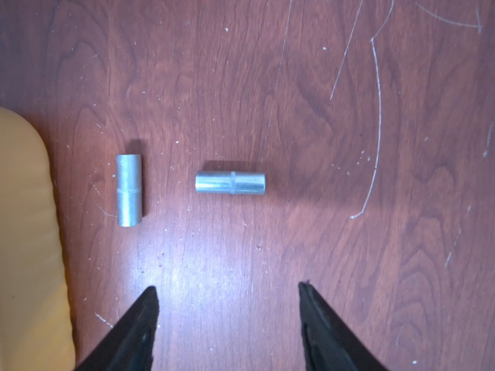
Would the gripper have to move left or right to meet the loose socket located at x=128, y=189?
Left.
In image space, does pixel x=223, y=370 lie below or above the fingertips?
Below.
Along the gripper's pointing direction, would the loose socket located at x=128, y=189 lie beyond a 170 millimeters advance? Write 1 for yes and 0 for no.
0
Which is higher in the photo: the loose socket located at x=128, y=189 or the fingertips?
The loose socket located at x=128, y=189.
